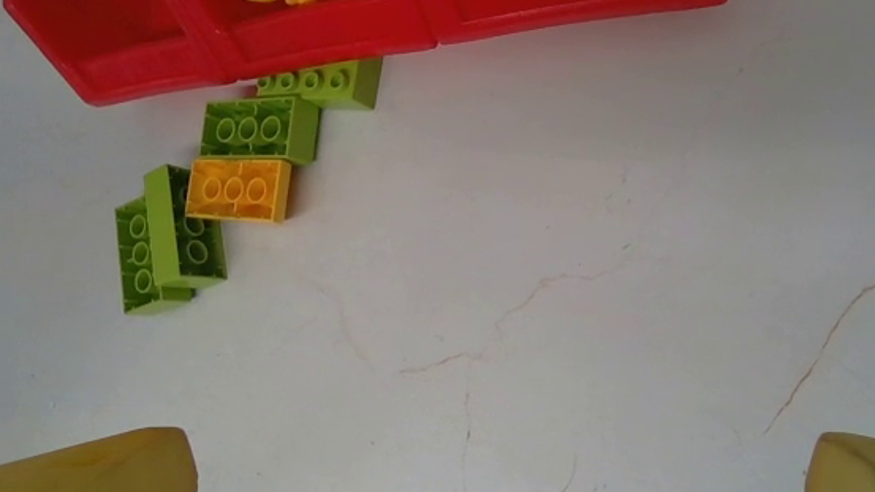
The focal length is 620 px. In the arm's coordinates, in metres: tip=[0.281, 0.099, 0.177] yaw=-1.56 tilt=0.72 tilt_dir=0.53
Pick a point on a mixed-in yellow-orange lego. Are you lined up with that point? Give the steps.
Mixed-in yellow-orange lego: at (230, 190)
Spot straight below the gripper: (666, 382)
Error right in the picture ≈ -0.216 m
Error up in the picture ≈ 0.091 m
Picture right, in the arm's axes = (cos(yaw), sin(yaw)) = (cos(-1.56), sin(-1.56)) = (0.011, -1.000)
Picture up, in the arm's axes = (-sin(yaw), cos(yaw)) = (1.000, 0.011)
Move = error right × picture right + error up × picture up = -0.216 × (0.011, -1.000) + 0.091 × (1.000, 0.011) = (0.089, 0.217) m
New position = tip + move = (0.281, 0.099) + (0.089, 0.217) = (0.370, 0.316) m
Length of the move = √(0.089² + 0.217²) = 0.235 m
Lined up (within 0.02 m)? 0.235 ≥ 0.02, so no
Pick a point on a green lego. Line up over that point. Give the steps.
Green lego: at (187, 246)
Spot straight below the gripper: (666, 382)
Error right in the picture ≈ -0.242 m
Error up in the picture ≈ 0.063 m
Picture right, in the arm's axes = (cos(yaw), sin(yaw)) = (cos(-1.56), sin(-1.56)) = (0.011, -1.000)
Picture up, in the arm's axes = (-sin(yaw), cos(yaw)) = (1.000, 0.011)
Move = error right × picture right + error up × picture up = -0.242 × (0.011, -1.000) + 0.063 × (1.000, 0.011) = (0.060, 0.243) m
New position = tip + move = (0.281, 0.099) + (0.060, 0.243) = (0.341, 0.342) m
Length of the move = √(0.060² + 0.243²) = 0.250 m
Already lined up (within 0.02 m)? 0.250 ≥ 0.02, so no
